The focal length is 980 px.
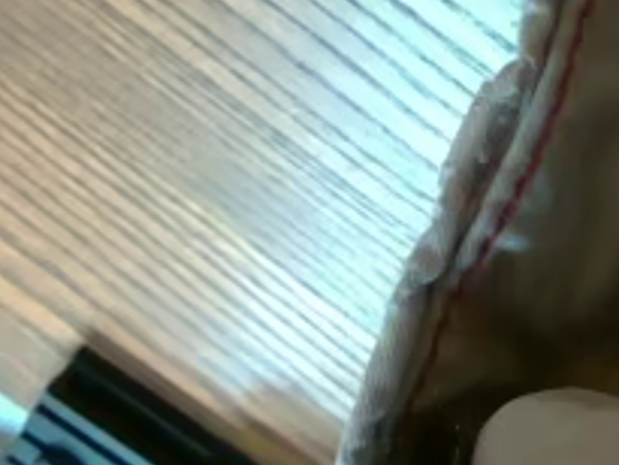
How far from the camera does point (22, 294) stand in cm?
32.0

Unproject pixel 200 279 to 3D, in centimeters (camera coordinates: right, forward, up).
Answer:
(-2.8, 27.7, -1.2)

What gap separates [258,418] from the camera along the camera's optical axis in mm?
309

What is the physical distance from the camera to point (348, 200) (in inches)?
9.20

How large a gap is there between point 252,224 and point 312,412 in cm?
6.8

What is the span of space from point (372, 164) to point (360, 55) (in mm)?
28

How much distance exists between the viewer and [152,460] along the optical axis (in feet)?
1.028

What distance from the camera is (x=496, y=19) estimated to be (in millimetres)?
184

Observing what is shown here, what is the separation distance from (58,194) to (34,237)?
2.3cm

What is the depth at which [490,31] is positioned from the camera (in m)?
0.187

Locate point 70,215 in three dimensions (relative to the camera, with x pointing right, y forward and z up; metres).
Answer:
(-0.063, 0.284, 0.005)

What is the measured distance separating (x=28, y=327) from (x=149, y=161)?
99mm

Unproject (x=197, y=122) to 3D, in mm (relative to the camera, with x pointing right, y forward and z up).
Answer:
(-26, 239, 26)

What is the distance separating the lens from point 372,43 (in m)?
0.202

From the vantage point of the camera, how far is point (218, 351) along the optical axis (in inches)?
11.63

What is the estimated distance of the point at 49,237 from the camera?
0.968 feet
